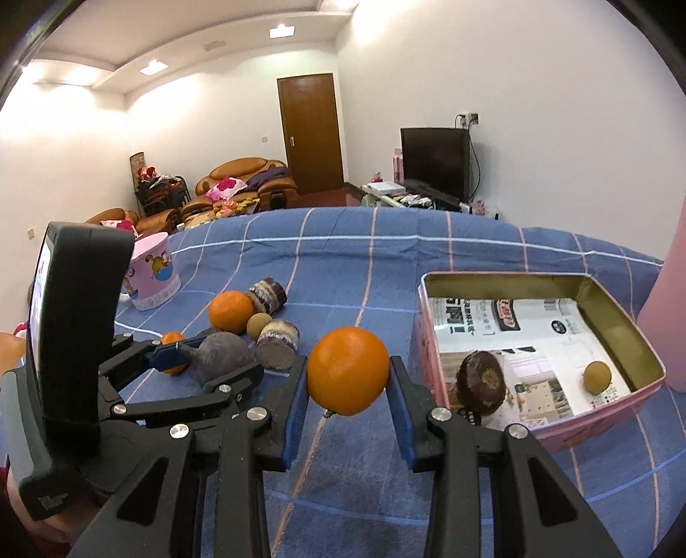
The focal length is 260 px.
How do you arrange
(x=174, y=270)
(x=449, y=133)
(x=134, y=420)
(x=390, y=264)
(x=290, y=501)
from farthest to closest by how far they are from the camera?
1. (x=449, y=133)
2. (x=174, y=270)
3. (x=390, y=264)
4. (x=290, y=501)
5. (x=134, y=420)

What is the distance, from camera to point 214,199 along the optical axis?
289.9 cm

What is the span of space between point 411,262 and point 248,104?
4.347 metres

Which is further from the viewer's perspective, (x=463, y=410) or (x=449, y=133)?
(x=449, y=133)

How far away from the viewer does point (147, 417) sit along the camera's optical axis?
86mm

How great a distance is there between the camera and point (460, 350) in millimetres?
199

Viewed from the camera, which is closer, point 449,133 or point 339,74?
point 449,133

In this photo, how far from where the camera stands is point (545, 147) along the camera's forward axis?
795 millimetres

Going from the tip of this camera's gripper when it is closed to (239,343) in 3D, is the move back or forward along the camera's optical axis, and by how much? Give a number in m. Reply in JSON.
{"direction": "forward", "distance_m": 0.044}

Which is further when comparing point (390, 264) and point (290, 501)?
point (390, 264)

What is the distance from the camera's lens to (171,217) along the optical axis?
8.972ft

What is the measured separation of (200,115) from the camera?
291.5 cm

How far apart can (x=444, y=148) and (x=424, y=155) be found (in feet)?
0.844

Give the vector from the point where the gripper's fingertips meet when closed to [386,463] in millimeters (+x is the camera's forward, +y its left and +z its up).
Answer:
(2, -23, -62)

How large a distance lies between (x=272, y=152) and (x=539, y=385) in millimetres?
4355

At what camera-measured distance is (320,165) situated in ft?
12.946

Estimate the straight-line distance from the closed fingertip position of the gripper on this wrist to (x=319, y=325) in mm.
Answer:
118

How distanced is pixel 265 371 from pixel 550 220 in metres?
1.310

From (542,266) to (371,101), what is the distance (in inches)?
121.92

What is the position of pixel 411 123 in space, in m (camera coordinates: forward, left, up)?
(1.851, -0.562, 1.462)

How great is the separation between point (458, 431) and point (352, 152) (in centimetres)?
417.8

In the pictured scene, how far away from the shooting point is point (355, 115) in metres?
3.038

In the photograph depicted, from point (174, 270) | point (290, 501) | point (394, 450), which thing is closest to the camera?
point (290, 501)

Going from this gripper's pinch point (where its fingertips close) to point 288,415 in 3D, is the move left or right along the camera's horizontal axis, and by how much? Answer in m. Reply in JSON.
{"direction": "left", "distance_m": 0.020}

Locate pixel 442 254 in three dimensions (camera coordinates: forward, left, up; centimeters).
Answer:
(27.1, -10.5, 4.4)

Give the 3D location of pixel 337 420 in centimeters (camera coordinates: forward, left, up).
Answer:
(16.1, 0.6, -8.2)

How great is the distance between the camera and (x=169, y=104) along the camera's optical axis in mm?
2625
